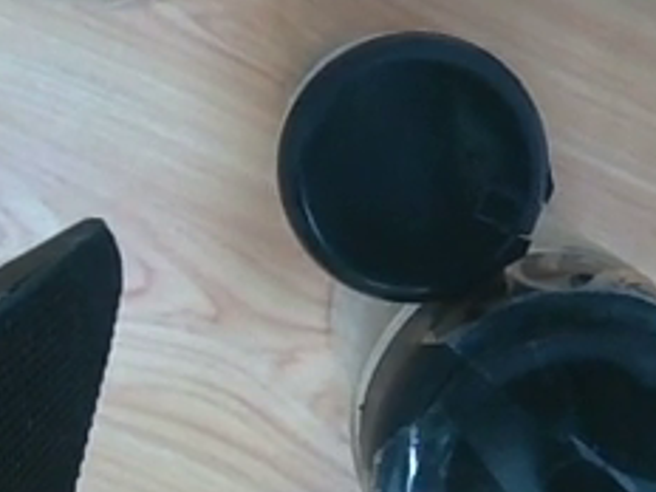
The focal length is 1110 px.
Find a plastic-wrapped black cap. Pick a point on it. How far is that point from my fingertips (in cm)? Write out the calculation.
Where the fingertips would meet: at (415, 265), depth ≈ 14.9 cm
Plastic-wrapped black cap: at (414, 148), depth ≈ 16.7 cm
Forward = object depth - fingertip depth = 16.7 - 14.9 = 1.8 cm
Right of the fingertips ≈ 0.0 cm
Down from the fingertips ≈ -1.5 cm
Straight-line distance = √(forward² + right² + down²) = √(1.8² + 0.0² + (-1.5)²) = 2.3 cm
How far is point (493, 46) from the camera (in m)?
0.270
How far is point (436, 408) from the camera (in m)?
0.159
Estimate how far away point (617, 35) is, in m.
0.273
